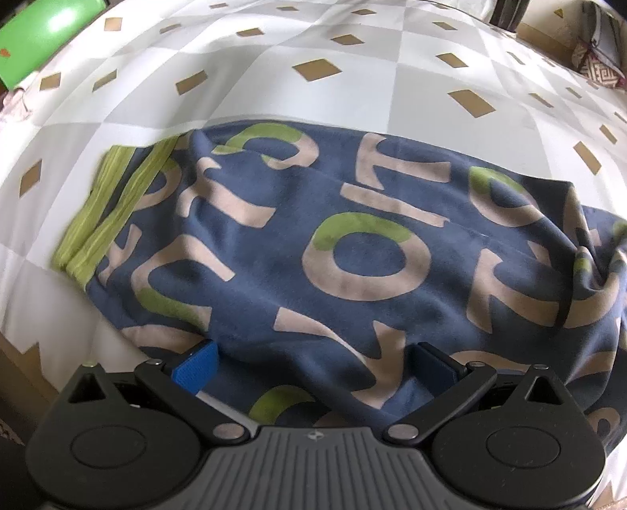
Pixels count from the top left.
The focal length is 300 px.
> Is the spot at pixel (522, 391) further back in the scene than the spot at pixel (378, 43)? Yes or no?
No.
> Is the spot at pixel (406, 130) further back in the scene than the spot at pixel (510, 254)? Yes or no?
Yes.
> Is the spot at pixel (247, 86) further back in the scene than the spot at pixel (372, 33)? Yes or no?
No.
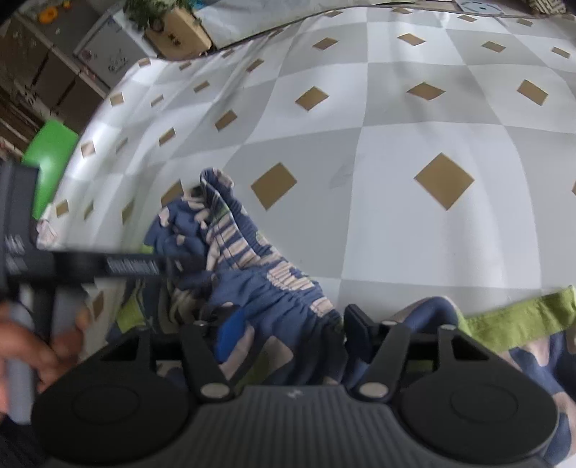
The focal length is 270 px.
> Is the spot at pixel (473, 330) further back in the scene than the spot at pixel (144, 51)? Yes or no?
No.
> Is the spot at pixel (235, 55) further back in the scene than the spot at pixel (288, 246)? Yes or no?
Yes.
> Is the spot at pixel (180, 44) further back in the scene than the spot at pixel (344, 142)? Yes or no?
Yes.
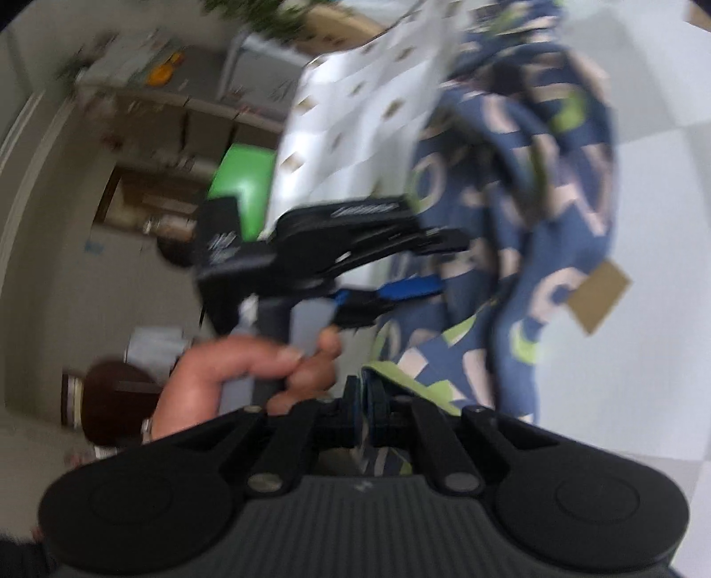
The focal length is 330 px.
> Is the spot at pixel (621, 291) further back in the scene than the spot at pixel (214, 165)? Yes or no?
No.
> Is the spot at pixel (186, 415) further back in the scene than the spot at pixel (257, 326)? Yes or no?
No.
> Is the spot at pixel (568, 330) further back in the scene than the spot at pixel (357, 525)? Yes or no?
Yes.
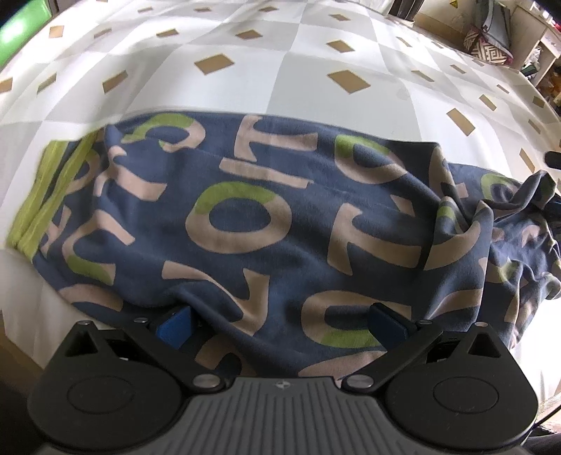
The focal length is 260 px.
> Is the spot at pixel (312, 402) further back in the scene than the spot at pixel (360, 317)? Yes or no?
No.
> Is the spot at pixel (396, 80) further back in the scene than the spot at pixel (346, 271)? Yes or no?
Yes.
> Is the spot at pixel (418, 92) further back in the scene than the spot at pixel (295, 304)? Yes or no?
Yes.
